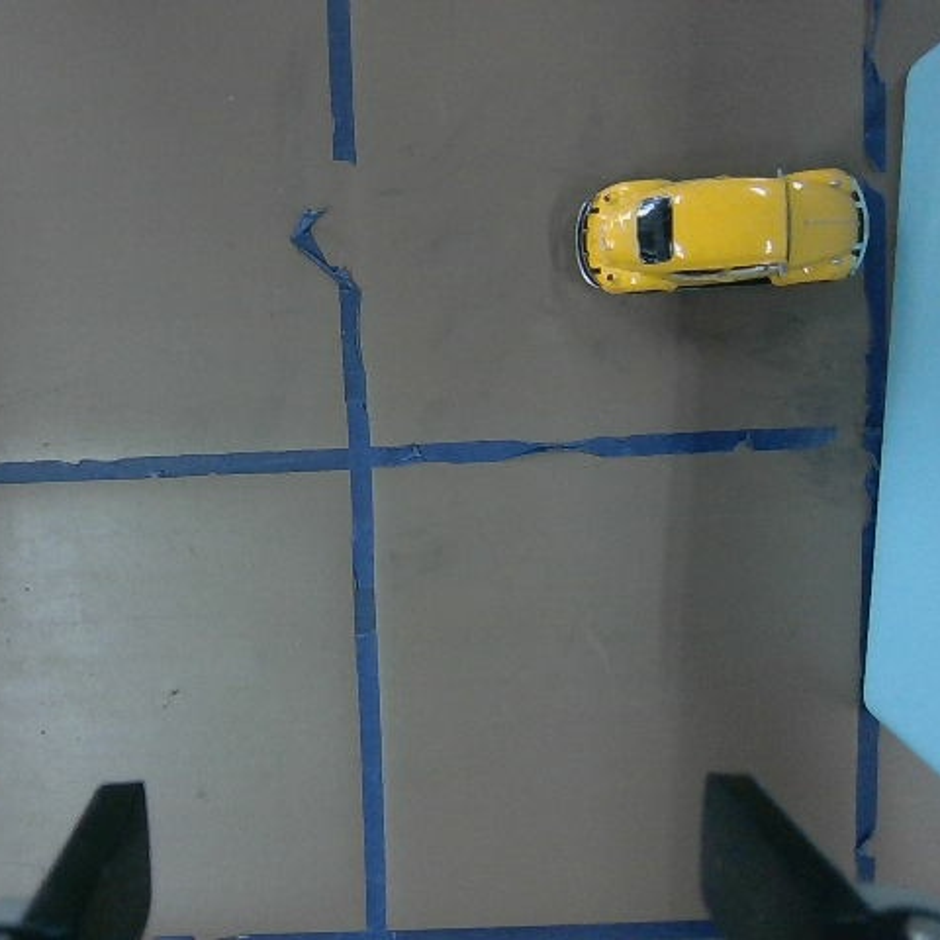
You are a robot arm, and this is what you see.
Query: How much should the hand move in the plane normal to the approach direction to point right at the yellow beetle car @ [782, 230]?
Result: right: 16.2 cm, up: 13.6 cm
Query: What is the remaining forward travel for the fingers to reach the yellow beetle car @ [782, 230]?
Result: 22.0 cm
